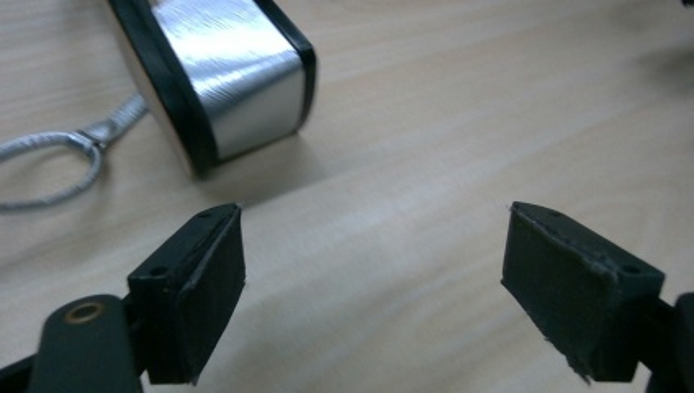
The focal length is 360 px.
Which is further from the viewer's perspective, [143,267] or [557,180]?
[557,180]

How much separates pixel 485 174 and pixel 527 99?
68 mm

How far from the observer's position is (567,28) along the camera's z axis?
0.827 ft

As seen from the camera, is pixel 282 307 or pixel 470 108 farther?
pixel 470 108

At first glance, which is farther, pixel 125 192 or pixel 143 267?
pixel 125 192

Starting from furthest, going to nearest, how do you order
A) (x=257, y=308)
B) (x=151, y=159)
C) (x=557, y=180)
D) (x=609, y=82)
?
(x=609, y=82), (x=557, y=180), (x=151, y=159), (x=257, y=308)

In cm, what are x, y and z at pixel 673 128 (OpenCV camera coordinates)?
(19.4, -4.1, 21.0)

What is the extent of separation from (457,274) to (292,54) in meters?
0.102

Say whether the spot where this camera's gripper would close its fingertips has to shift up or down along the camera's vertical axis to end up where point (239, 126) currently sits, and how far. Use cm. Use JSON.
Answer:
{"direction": "up", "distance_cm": 3.2}

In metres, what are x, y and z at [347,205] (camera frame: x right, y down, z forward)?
(0.000, 0.004, 0.150)

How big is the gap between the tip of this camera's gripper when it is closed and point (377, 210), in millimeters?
37

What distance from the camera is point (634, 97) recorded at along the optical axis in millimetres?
220

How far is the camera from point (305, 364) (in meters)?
0.116

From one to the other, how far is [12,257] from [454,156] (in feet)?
0.584

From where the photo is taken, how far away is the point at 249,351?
11.5 cm

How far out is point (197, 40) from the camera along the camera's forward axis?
113 millimetres

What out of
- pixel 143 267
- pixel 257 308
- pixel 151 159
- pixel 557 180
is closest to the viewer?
pixel 143 267

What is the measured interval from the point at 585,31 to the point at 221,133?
0.882 ft

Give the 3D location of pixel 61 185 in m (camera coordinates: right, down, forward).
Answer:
(-0.110, -0.004, 0.135)

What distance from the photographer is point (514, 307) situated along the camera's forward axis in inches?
5.40

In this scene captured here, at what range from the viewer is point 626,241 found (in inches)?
6.34

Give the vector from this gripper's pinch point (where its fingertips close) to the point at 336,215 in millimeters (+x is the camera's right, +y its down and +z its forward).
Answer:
(-14, 0, 33)

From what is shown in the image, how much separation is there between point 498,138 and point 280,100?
0.117 meters

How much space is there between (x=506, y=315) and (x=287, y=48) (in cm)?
12.6

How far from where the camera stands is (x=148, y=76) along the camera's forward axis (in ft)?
0.362

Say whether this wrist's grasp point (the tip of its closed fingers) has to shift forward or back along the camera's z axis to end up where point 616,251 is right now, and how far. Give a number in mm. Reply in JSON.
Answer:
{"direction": "back", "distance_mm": 46}

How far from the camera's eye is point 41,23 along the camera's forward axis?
17.8 centimetres
